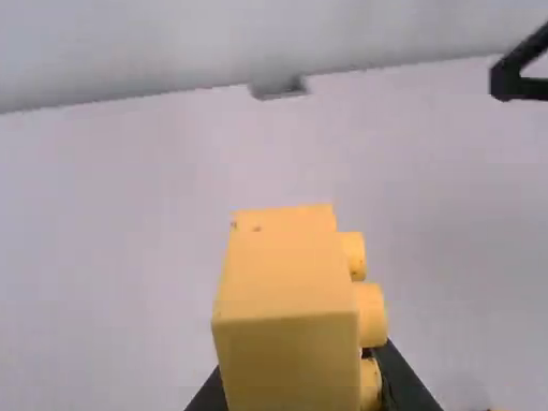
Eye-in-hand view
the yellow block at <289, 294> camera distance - 6 centimeters.
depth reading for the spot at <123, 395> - 27 centimeters.
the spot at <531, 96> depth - 19 centimeters.
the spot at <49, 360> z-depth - 28 centimeters.
